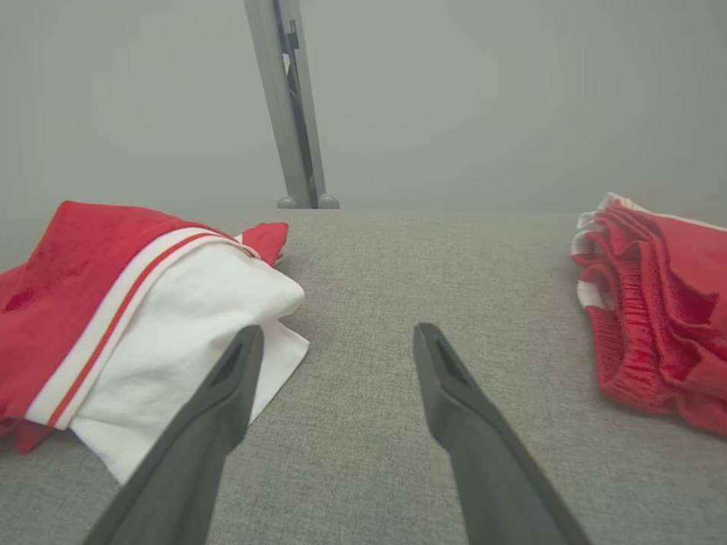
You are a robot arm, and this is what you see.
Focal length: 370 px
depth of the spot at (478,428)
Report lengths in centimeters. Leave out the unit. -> 7.5
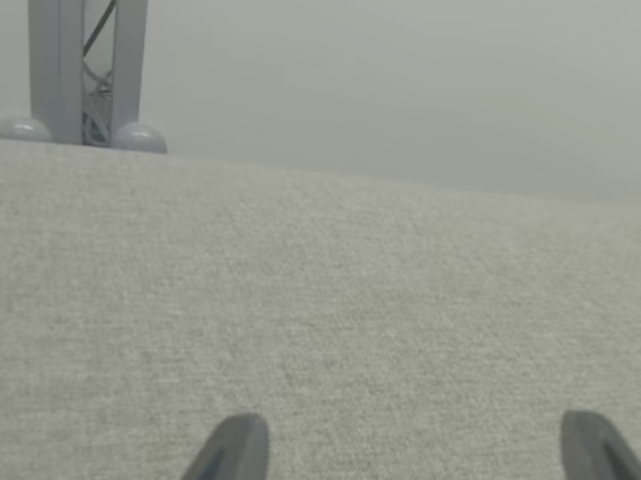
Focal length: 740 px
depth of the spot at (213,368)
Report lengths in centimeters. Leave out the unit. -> 17.6
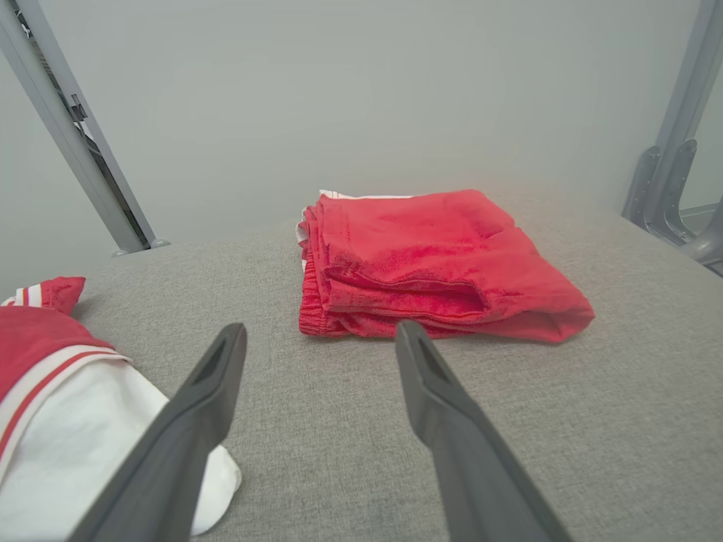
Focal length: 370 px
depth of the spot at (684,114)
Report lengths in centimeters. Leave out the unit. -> 69.7
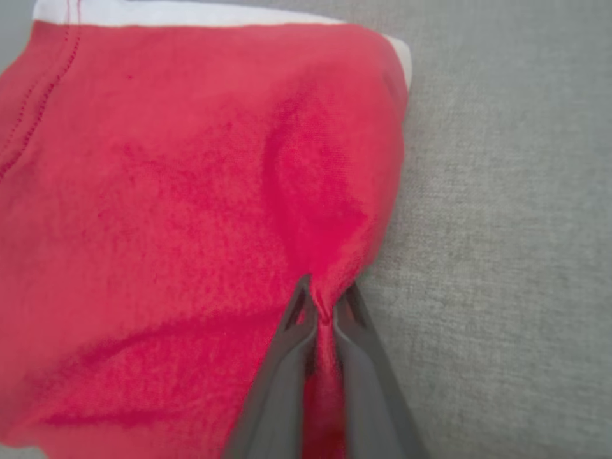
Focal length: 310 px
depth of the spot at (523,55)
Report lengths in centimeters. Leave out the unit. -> 10.3
